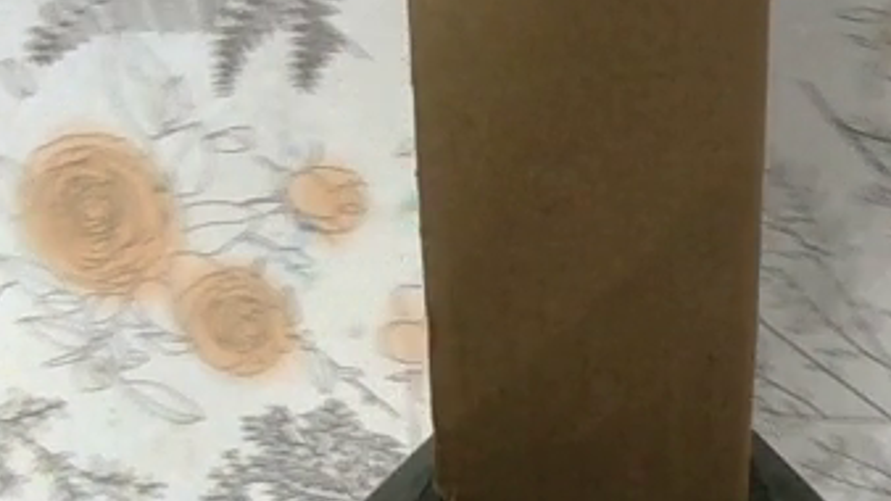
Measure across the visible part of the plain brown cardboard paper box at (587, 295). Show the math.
Real span ≈ 3.0 cm
Opposite edges: (428, 295), (755, 295)
Apparent span = 755 − 428 = 327 px
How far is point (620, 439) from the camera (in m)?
0.11
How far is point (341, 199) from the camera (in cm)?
26.6
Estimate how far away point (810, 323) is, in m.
0.26
